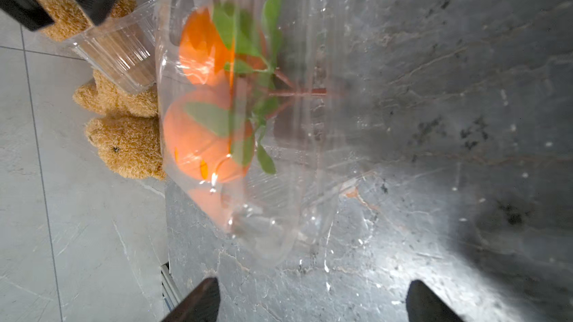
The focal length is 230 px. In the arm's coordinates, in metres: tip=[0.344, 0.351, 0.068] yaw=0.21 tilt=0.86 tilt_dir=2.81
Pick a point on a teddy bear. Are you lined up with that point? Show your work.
Teddy bear: pixel (124, 133)
Where the gripper would land, going straight down: (381, 248)
Offset right in the image ~ -0.413 m
Offset up in the image ~ 0.070 m
Image right, in the arm's axes = (cos(yaw), sin(yaw)) = (cos(0.21), sin(0.21)) = (0.978, 0.208)
Image up, in the arm's axes = (-sin(yaw), cos(yaw)) = (-0.208, 0.978)
Move = offset right * image right + offset up * image up = -0.413 * (0.978, 0.208) + 0.070 * (-0.208, 0.978) = (-0.418, -0.017) m
New position = tip + move = (0.344, 0.351) + (-0.418, -0.017) = (-0.074, 0.334) m
Length of the move = sqrt((-0.418)**2 + (-0.017)**2) = 0.418 m
Lined up (within 0.02 m)? 0.418 >= 0.02, so no
